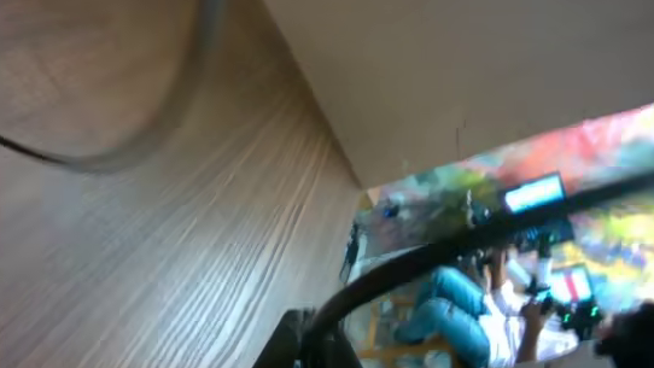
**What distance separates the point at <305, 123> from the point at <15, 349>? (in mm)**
547 millimetres

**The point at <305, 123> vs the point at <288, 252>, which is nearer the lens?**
the point at <288, 252>

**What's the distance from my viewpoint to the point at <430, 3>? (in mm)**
639 millimetres

